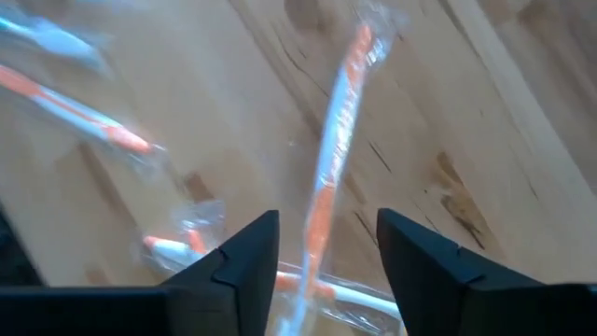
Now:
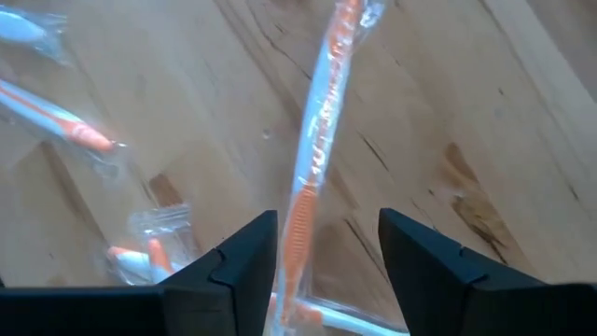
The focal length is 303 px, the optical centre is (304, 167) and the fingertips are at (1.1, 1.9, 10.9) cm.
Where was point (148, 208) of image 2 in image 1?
[183, 203]
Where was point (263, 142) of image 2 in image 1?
[287, 148]
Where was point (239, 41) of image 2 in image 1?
[267, 62]
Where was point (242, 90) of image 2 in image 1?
[269, 103]
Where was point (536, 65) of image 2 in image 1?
[508, 94]
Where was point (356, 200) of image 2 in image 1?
[364, 196]
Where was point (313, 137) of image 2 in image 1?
[332, 147]
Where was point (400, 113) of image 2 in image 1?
[401, 126]
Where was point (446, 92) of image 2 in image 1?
[438, 111]
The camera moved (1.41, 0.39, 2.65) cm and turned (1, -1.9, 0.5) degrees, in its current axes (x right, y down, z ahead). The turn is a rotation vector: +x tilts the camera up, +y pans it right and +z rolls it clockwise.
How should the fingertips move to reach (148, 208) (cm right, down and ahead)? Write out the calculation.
Match in image 1: (183, 203)
Lens distortion: small
Corrected for the turn = (183, 203) rotated by (-1, 1.9, -0.5) degrees = (195, 209)
Parallax in x = 195 − 148 = 47 px
Pixels from centre = 195 − 304 = -109 px
Depth = (focal length × move right − pixels from centre × move ahead) ÷ parallax = (303 × 1.41 − (-109) × 2.65) ÷ 47 = (427.23 − (-288.85)) ÷ 47 = 716.08 ÷ 47 = 15.2 cm
Right of the camera = (x − centre x) × depth ÷ focal length = (148 − 304) × 15.2 ÷ 303 = -7.8 cm
Down from the camera = (y − centre y) × depth ÷ focal length = (208 − 167) × 15.2 ÷ 303 = 2.1 cm
Offset = (right, down, depth) − fingertips = (-7.8, 2.1, 15.2) − (1.1, 1.9, 10.9) = (-8.9, 0.2, 4.3) cm
Between the fingers? no
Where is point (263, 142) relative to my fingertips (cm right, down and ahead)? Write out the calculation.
Match in image 1: (287, 148)
Lens distortion: small
Corrected for the turn = (287, 148) rotated by (-1, 1.9, -0.5) degrees = (297, 153)
Parallax in x = 297 − 263 = 34 px
Pixels from centre = 297 − 304 = -7 px
Depth = (focal length × move right − pixels from centre × move ahead) ÷ parallax = (303 × 1.41 − (-7) × 2.65) ÷ 34 = (427.23 − (-18.55)) ÷ 34 = 445.78 ÷ 34 = 13.1 cm
Right of the camera = (x − centre x) × depth ÷ focal length = (263 − 304) × 13.1 ÷ 303 = -1.8 cm
Down from the camera = (y − centre y) × depth ÷ focal length = (142 − 167) × 13.1 ÷ 303 = -1.1 cm
Offset = (right, down, depth) − fingertips = (-1.8, -1.1, 13.1) − (1.1, 1.9, 10.9) = (-2.9, -3.0, 2.2) cm
Between the fingers? no
